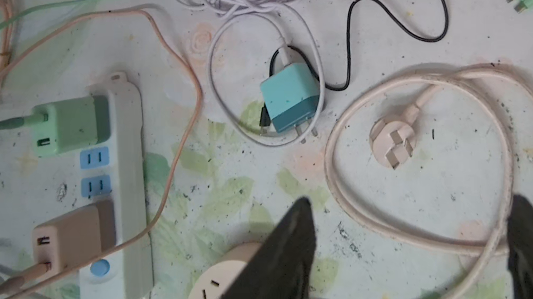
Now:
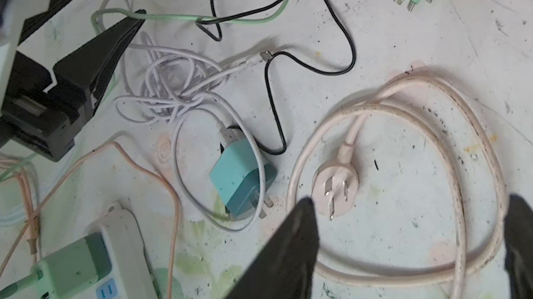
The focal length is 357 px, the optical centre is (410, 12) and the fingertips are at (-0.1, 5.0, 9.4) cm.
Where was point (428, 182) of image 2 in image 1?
[479, 166]
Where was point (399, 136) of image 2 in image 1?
[464, 116]
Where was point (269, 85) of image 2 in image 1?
[349, 23]
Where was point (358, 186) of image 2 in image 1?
[413, 146]
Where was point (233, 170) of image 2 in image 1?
[292, 89]
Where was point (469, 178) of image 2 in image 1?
[519, 175]
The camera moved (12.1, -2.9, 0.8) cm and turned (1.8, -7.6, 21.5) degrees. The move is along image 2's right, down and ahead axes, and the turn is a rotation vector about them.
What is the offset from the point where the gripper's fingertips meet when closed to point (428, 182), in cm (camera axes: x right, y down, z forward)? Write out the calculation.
Same point in image 1: (479, 166)
Lens distortion: small
With the camera's turn undone = (479, 166) rotated by (-1.8, 7.6, -21.5) degrees = (588, 139)
Disparity in x = 588 − 428 = 160 px
Pixels from centre = 588 − 410 = 178 px
Depth = (focal length × move right − pixels from centre × move ahead) ÷ disparity = (357 × 12.1 − 178 × 0.8) ÷ 160 = (4319.7 − 142.4) ÷ 160 = 4177.3 ÷ 160 = 26.1 cm
Right of the camera ≈ 1.3 cm
Down from the camera ≈ 11.6 cm
From the fingertips = (right, down, depth) − fingertips = (1.3, 11.6, 26.1) − (-0.1, 5.0, 9.4) = (1.4, 6.6, 16.7) cm
If I closed now, would that point be between the fingertips? no
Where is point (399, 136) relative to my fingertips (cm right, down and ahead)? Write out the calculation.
Same point in image 1: (464, 116)
Lens distortion: small
With the camera's turn undone = (464, 116) rotated by (-1.8, 7.6, -21.5) degrees = (552, 95)
Disparity in x = 552 − 399 = 153 px
Pixels from centre = 552 − 410 = 142 px
Depth = (focal length × move right − pixels from centre × move ahead) ÷ disparity = (357 × 12.1 − 142 × 0.8) ÷ 153 = (4319.7 − 113.6) ÷ 153 = 4206.1 ÷ 153 = 27.5 cm
Right of the camera ≈ -0.9 cm
Down from the camera ≈ 8.9 cm
From the fingertips = (right, down, depth) − fingertips = (-0.9, 8.9, 27.5) − (-0.1, 5.0, 9.4) = (-0.8, 3.9, 18.1) cm
If I closed now, would that point be between the fingertips? no
